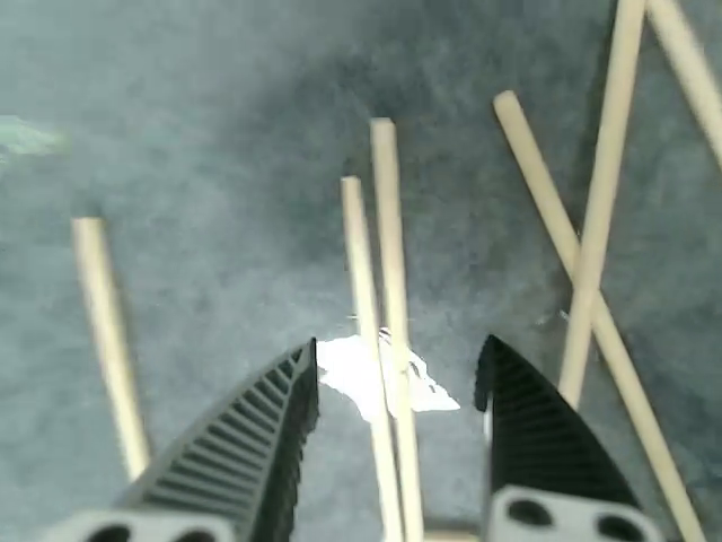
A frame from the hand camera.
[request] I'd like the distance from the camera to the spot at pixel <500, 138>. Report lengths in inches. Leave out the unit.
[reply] 5.2
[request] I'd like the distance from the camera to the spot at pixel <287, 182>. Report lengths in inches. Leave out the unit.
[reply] 5.4
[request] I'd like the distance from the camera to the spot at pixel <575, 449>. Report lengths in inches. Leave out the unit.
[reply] 3.4
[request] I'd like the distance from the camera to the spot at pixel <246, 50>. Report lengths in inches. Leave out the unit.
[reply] 5.1
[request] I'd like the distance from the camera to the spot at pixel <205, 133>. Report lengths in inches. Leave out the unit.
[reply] 5.4
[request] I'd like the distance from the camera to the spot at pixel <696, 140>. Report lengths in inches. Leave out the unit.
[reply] 5.1
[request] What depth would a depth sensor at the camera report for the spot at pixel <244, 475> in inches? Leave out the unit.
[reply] 3.3
